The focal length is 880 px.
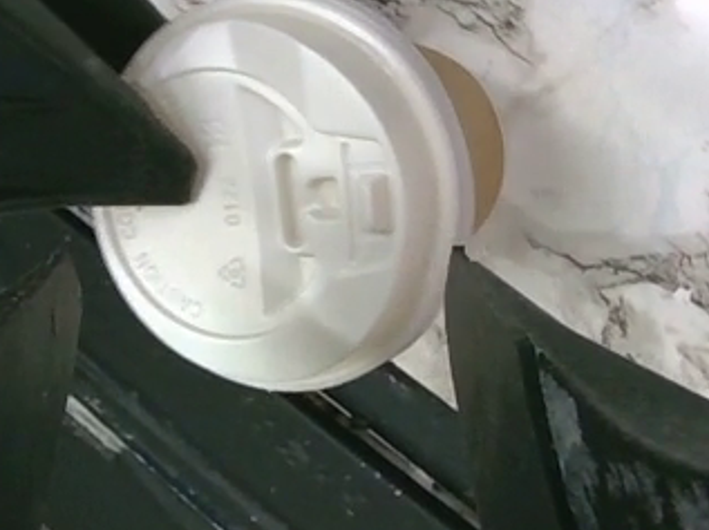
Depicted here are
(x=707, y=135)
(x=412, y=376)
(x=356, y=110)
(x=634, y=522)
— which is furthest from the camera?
(x=412, y=376)

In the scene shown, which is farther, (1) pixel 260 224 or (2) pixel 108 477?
(2) pixel 108 477

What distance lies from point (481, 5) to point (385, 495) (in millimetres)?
166

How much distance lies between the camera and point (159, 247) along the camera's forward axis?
197 mm

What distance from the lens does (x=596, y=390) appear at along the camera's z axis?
9.3cm

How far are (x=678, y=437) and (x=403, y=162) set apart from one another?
9.6cm

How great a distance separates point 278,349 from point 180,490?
6.95 inches

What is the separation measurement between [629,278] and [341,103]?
12.6 centimetres

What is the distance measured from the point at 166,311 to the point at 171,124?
0.144 ft

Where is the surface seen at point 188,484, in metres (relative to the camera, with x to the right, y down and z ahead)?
(-0.064, 0.084, 0.343)

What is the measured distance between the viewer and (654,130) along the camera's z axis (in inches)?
9.68

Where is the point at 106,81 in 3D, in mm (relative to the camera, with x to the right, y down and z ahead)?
(-49, -36, 168)

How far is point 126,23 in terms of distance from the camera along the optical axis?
212mm

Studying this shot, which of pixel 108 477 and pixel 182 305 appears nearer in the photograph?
pixel 182 305

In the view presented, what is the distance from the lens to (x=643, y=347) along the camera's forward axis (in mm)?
261

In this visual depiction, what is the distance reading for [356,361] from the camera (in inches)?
7.22

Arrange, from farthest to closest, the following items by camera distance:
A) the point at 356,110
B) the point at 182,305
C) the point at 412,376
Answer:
the point at 412,376 → the point at 182,305 → the point at 356,110

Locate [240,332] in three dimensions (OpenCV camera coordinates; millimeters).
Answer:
(-25, 14, 192)

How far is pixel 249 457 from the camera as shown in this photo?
1.083 ft

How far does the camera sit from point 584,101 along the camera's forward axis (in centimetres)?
25.2

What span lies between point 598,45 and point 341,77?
110mm

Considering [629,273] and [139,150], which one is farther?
[629,273]

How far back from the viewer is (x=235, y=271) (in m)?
0.189
